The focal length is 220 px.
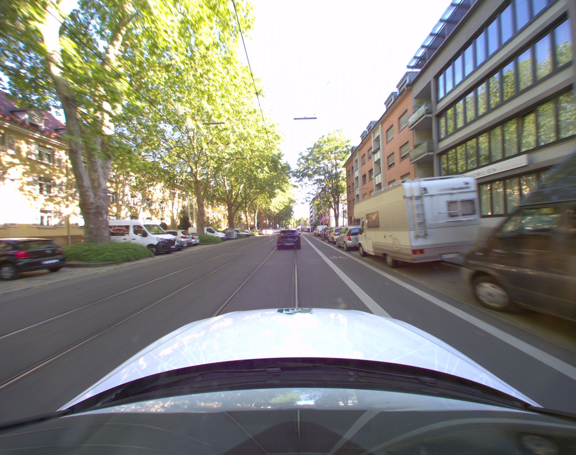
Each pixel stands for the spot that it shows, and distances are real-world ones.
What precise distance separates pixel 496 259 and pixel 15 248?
46.3 feet

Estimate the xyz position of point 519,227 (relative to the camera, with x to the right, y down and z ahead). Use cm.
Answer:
(359, 2, 341)

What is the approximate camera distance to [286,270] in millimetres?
7740

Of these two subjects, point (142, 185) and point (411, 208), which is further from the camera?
point (142, 185)

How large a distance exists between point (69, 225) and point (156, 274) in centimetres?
2243

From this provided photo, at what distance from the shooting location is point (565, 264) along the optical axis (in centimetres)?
281

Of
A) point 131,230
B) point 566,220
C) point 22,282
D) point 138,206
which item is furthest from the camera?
point 138,206

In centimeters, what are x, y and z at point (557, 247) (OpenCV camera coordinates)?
(353, 27, 286)

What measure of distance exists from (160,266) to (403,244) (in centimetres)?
984

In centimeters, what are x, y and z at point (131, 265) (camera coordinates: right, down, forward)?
(-796, 194, 1069)

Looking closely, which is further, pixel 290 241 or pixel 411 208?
pixel 290 241

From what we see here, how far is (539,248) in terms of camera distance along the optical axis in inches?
125

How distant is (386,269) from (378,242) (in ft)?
4.28

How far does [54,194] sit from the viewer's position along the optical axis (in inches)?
807

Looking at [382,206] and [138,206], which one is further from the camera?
[138,206]

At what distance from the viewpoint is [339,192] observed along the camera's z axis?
4374cm

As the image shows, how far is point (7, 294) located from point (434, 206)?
12605 millimetres

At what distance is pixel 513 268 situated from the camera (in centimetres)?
348

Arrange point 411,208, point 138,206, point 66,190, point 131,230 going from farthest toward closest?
point 138,206, point 66,190, point 131,230, point 411,208

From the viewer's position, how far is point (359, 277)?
6.56 m

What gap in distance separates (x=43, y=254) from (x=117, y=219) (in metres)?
6.76

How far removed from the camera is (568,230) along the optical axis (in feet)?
9.22

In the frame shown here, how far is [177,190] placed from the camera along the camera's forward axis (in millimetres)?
42222
